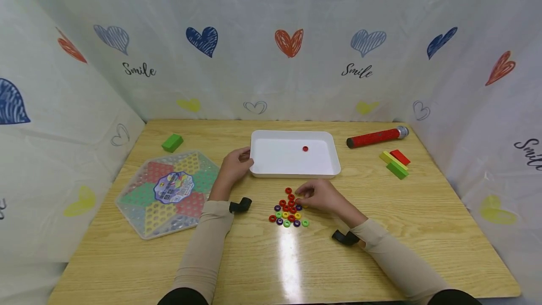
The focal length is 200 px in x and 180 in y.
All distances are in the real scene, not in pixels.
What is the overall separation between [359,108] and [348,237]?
0.489 metres

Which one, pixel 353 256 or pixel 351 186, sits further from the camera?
pixel 351 186

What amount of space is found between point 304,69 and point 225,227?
50.5cm

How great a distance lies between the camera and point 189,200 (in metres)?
0.519

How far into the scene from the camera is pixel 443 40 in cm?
52.1

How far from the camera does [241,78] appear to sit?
0.575 m

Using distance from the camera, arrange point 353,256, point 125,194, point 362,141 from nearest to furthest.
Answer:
point 353,256, point 125,194, point 362,141

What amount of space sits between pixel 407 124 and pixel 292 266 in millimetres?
712

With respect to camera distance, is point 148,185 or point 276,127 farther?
point 276,127

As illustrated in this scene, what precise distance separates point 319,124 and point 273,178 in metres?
0.317

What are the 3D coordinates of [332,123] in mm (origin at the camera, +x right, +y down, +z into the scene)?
(233, -124, 765)

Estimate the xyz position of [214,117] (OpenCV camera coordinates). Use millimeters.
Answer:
(-220, -148, 737)

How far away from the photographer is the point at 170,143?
61.6cm

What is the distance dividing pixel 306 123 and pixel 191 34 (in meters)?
0.470

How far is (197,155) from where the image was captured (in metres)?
0.616

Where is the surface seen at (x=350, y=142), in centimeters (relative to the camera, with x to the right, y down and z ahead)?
(26.6, -3.7, 67.7)

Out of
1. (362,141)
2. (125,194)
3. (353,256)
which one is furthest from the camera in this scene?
(362,141)

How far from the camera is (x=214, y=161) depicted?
1.992 ft

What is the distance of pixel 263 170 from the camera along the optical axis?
0.600 meters

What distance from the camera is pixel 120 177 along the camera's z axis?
0.562m

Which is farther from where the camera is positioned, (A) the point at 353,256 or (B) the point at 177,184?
(B) the point at 177,184

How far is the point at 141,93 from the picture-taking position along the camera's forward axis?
0.608 metres

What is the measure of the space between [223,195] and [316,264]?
27.7 cm
